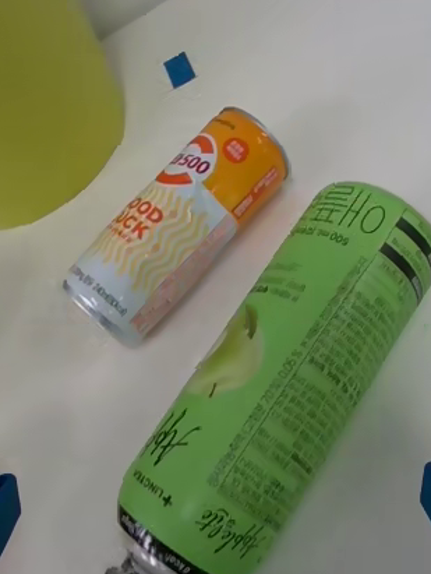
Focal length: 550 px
Query: In this photo, does the orange-and-white can at 176,228 lie less than 100mm from the point the shot was taken from? Write 1 for yes and 0 for no.
Result: 0
Query: How far off is the point at 175,94 from the point at 27,97 in millimeters?
Result: 119mm.
Query: Where in the image do you see the green-label bottle, and how far from the camera (in millimeters)?
Result: 288,380, 196mm
Query: Can you measure the point at 321,99 to the point at 101,155 in millimeters?
Result: 157mm.
